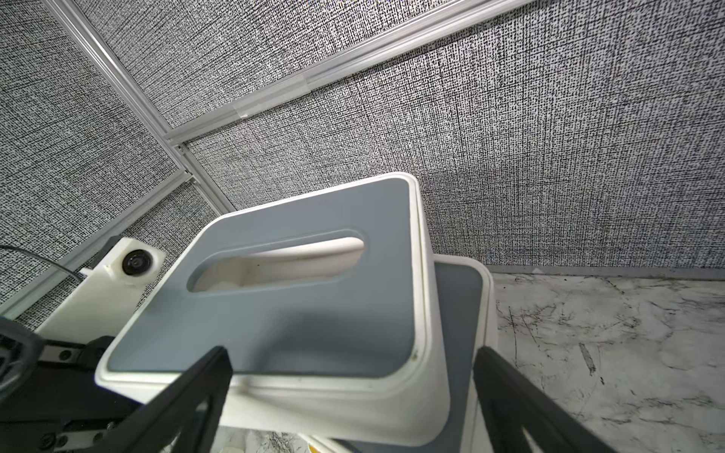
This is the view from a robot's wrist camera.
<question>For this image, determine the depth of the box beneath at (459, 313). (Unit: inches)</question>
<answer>approximately 5.8 in</answer>
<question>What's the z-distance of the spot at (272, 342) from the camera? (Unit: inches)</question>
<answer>approximately 4.7 in</answer>
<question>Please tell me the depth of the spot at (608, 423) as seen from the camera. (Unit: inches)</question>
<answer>approximately 13.6 in</answer>
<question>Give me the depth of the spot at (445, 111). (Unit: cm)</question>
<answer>approximately 44.1 cm</answer>
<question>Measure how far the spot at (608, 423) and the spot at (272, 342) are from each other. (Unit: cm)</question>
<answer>approximately 49.3 cm</answer>
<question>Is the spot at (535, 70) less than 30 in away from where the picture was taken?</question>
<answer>yes</answer>
